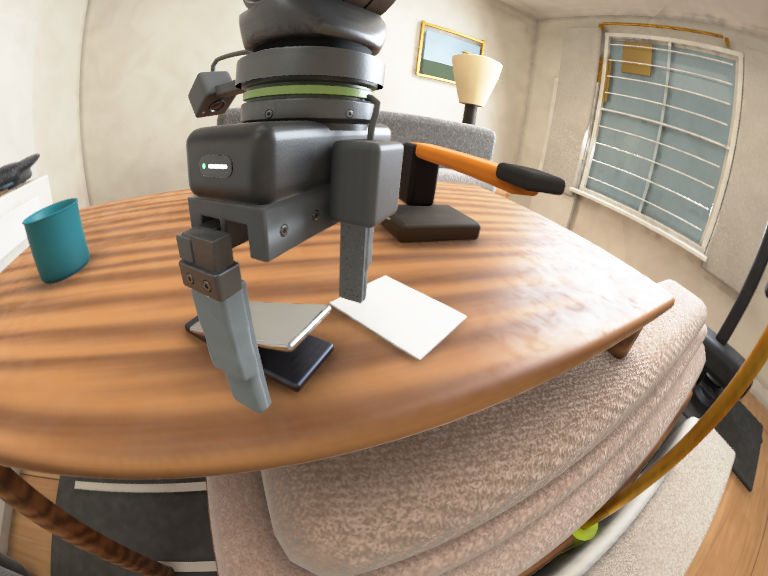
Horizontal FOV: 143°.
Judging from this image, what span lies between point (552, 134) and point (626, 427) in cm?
332.0

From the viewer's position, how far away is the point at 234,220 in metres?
0.099

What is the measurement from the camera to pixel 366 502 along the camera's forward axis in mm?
244

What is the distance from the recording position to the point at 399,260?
36.9 cm

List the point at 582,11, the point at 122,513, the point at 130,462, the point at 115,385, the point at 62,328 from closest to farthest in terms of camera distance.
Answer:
the point at 130,462 → the point at 115,385 → the point at 62,328 → the point at 122,513 → the point at 582,11

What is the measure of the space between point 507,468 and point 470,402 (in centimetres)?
17.0

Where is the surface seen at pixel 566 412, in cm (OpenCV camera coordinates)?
(25.3, 17.2, 35.0)

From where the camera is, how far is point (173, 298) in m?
0.253

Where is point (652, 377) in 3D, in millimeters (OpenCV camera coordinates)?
(547, 182, 440)

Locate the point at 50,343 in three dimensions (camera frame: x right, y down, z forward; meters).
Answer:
(-0.313, 0.052, 0.162)

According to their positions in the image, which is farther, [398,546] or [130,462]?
[398,546]

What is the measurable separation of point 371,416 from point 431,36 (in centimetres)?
331.4

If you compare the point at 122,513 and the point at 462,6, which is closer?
the point at 122,513

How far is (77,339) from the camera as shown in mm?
178

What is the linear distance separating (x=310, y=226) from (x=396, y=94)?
3.052 metres

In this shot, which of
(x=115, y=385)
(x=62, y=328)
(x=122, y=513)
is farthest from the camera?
(x=122, y=513)

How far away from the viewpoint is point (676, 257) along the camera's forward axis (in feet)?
5.856

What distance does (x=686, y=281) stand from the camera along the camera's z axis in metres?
1.710

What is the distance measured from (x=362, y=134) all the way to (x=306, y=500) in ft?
0.998

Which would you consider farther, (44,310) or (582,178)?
(582,178)

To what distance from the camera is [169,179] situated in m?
2.170

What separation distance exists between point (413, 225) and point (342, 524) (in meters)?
0.360

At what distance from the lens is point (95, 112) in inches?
59.54
